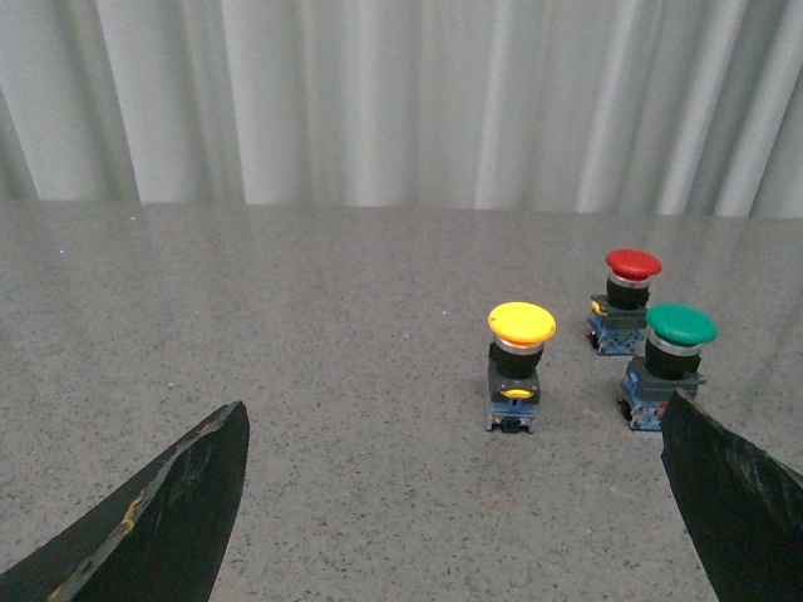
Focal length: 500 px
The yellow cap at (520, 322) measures 38mm across.
